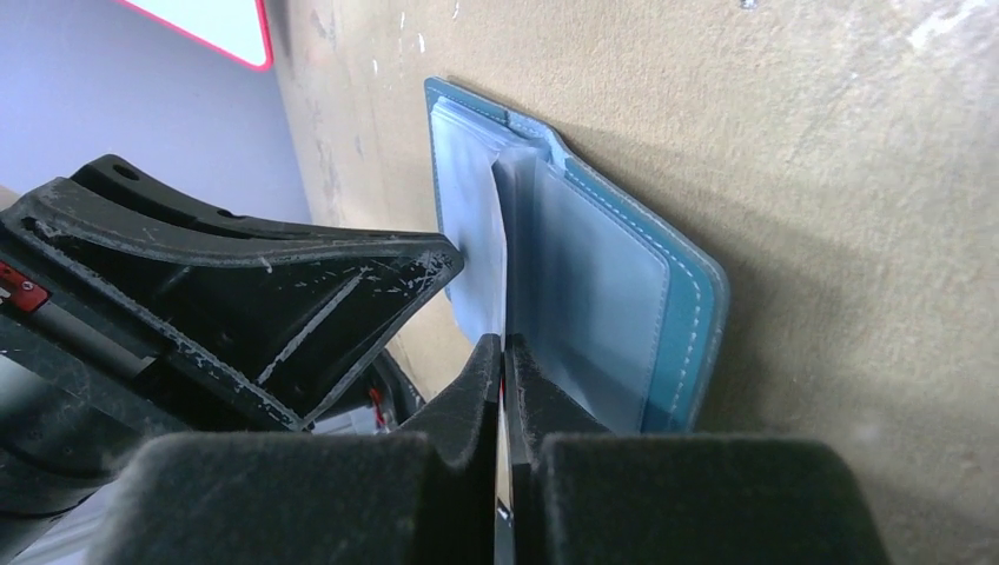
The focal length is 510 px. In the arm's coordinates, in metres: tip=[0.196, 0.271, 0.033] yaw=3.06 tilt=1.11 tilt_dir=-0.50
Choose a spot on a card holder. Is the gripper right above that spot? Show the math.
Card holder: at (584, 277)
Going straight down, the gripper lands at: (544, 330)
Error right in the image ~ 0.018 m
Error up in the image ~ 0.028 m
Image right, in the arm's axes = (cos(yaw), sin(yaw)) = (cos(3.06), sin(3.06)) = (-0.997, 0.082)
Image up, in the arm's axes = (-sin(yaw), cos(yaw)) = (-0.082, -0.997)
Move = error right * image right + error up * image up = 0.018 * (-0.997, 0.082) + 0.028 * (-0.082, -0.997) = (-0.020, -0.026) m
New position = tip + move = (0.196, 0.271) + (-0.020, -0.026) = (0.176, 0.245) m
Distance to move = sqrt((-0.020)**2 + (-0.026)**2) = 0.033 m
Lined up (within 0.02 m)? 0.033 >= 0.02, so no
